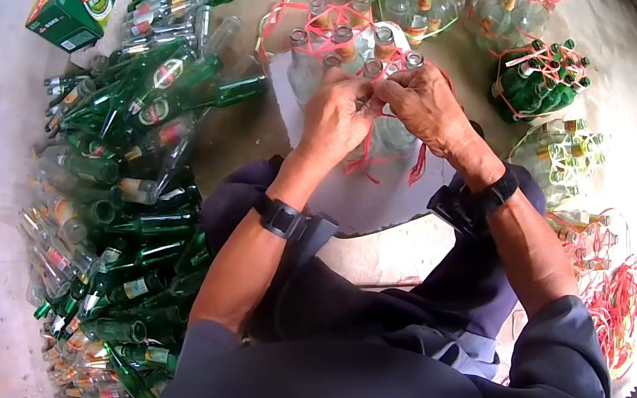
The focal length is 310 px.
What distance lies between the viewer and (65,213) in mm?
580

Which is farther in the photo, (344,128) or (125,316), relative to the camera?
(125,316)

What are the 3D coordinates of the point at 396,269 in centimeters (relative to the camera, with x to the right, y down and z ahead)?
(21.7, 20.0, 82.2)

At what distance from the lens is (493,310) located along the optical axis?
37.9 cm

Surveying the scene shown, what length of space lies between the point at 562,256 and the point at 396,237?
0.587 m

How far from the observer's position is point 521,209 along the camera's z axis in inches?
10.07

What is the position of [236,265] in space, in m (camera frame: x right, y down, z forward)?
(-0.090, 0.075, 0.326)

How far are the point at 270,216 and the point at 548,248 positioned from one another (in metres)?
0.302

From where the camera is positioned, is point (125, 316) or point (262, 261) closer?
point (262, 261)

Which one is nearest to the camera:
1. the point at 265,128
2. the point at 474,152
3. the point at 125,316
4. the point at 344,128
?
the point at 474,152

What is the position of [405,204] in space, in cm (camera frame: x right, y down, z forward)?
(17.6, 1.2, 60.9)

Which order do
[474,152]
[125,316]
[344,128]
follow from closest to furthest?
[474,152], [344,128], [125,316]

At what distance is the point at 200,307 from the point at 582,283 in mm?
1139

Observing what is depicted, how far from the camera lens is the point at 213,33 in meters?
0.879

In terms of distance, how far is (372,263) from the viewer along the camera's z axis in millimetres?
832

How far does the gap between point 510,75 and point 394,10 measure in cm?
36.1

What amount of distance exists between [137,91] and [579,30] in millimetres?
1611

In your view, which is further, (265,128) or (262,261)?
(265,128)

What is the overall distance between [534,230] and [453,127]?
0.447 feet

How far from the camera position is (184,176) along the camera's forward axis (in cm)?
85.7

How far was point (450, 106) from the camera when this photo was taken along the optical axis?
0.264 metres

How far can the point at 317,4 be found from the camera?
0.389m

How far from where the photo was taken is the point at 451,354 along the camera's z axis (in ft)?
1.183
